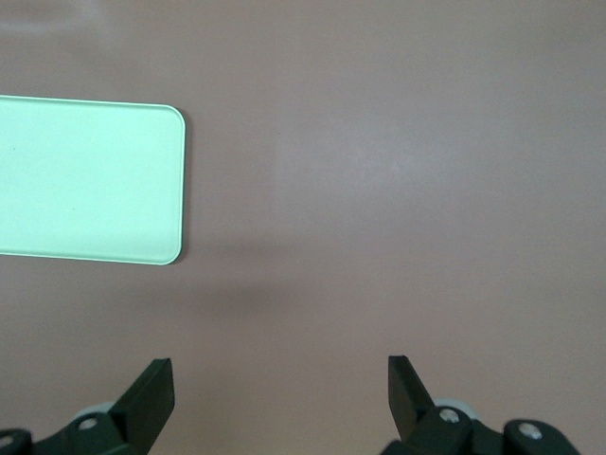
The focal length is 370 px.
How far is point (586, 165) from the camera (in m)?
0.595
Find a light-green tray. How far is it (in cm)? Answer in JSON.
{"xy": [91, 170], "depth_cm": 61.4}
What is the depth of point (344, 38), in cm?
58.7
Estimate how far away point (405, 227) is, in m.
0.613
